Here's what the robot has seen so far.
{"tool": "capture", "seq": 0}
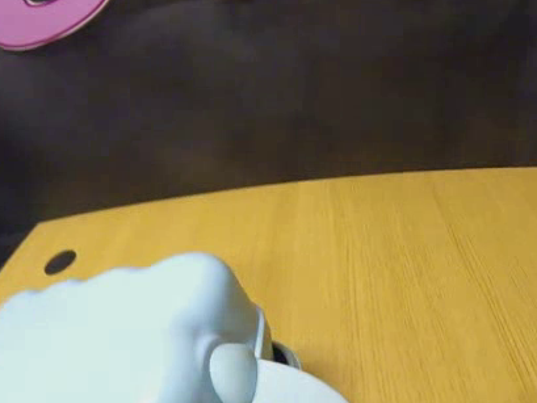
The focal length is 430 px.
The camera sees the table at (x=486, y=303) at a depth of 33.9 cm.
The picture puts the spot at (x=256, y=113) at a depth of 58.7 cm.
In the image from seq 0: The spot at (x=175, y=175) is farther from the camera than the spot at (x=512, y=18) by 18.1 cm.
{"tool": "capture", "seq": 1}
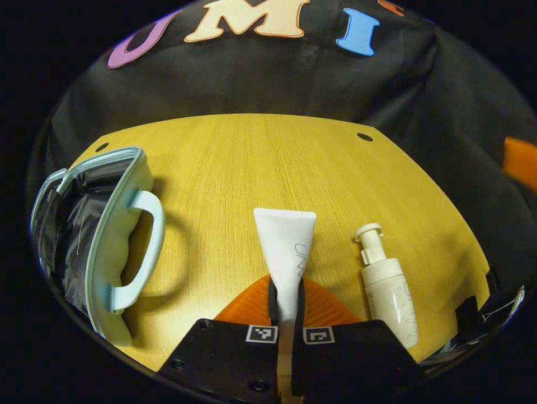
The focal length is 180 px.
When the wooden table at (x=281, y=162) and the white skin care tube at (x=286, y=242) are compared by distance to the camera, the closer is the white skin care tube.
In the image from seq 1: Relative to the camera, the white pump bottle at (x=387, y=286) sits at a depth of 12.1 cm.
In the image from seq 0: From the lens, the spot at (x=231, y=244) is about 51.4 cm away.
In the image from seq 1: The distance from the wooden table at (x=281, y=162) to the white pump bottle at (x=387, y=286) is 27.4 cm.
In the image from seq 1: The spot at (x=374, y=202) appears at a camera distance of 25.8 cm.
